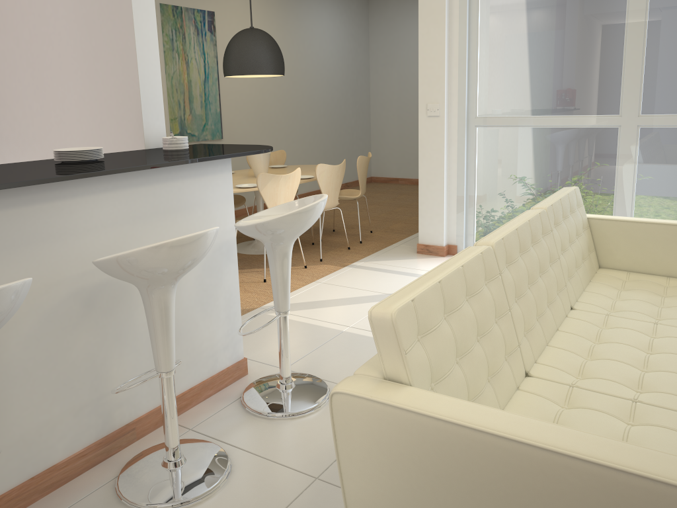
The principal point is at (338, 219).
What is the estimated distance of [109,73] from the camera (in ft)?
10.9

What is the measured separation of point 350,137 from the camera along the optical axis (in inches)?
387

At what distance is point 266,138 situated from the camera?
315 inches

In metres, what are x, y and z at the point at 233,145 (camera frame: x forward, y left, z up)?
(3.40, 0.61, 0.43)

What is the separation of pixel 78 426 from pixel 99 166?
105 cm

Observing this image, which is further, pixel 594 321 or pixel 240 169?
pixel 240 169

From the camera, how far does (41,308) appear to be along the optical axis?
2167mm

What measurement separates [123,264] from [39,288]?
0.45m

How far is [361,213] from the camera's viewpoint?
301 inches

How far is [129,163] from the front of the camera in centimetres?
246

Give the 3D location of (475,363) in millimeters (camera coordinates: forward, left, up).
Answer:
(1788, -417, -440)

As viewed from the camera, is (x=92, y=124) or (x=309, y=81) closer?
(x=92, y=124)

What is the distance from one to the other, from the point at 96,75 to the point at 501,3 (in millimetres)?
3310

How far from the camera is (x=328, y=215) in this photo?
761 centimetres

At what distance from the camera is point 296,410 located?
2.75 m

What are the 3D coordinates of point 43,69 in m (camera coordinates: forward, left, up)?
(3.64, 1.83, 0.93)

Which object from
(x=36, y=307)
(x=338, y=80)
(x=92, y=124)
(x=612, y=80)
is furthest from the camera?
(x=338, y=80)

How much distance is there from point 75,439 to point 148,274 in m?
0.87

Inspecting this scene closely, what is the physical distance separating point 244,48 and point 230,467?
4008mm

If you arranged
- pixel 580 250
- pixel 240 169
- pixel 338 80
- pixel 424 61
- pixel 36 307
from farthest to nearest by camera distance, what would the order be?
pixel 338 80 → pixel 240 169 → pixel 424 61 → pixel 580 250 → pixel 36 307

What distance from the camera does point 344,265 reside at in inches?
207

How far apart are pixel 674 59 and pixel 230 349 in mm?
3787

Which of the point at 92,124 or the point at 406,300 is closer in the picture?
the point at 406,300
